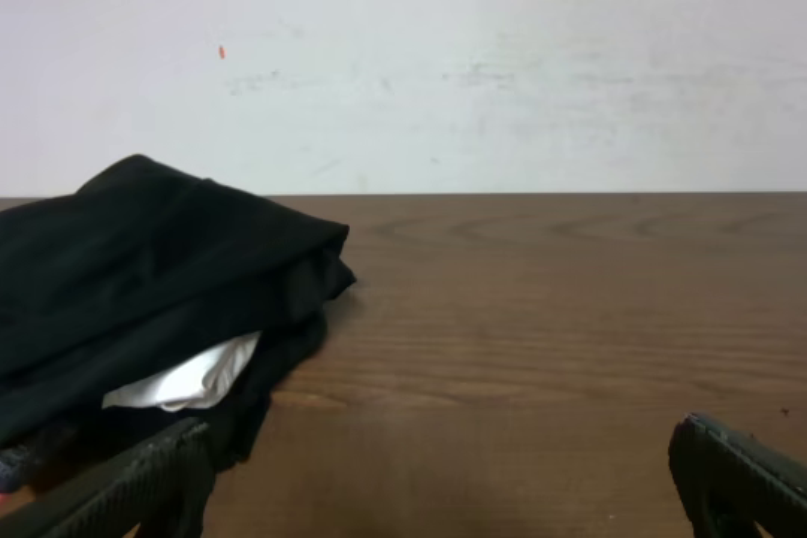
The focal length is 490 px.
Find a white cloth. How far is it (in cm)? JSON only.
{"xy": [192, 386], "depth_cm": 24.2}
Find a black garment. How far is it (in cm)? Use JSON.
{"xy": [129, 271], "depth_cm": 27.3}
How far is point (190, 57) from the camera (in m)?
0.538
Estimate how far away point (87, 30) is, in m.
0.525
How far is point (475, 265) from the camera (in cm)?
46.9
